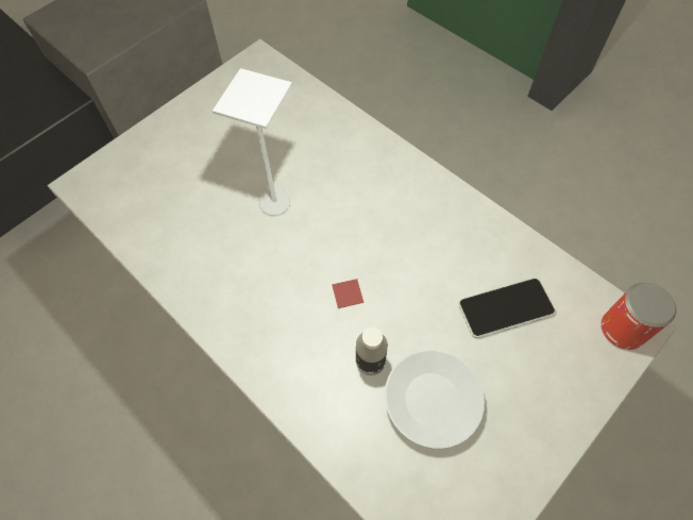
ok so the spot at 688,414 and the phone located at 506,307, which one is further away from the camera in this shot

The spot at 688,414.

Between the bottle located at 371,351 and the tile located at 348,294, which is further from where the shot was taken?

The tile.

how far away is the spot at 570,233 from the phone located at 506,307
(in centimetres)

Approximately 97.9 centimeters.

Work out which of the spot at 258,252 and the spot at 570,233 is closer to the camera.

The spot at 258,252.

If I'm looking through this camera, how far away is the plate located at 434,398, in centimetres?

Approximately 93.4 centimeters.

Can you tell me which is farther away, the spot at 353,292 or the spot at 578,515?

The spot at 578,515.

